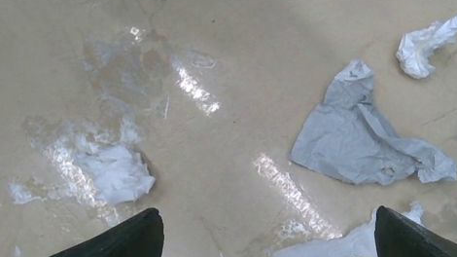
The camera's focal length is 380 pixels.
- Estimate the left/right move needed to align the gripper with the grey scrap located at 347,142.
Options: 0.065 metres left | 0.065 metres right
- 0.065 metres right
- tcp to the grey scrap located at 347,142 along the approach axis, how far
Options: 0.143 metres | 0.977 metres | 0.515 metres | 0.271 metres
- 0.143 metres
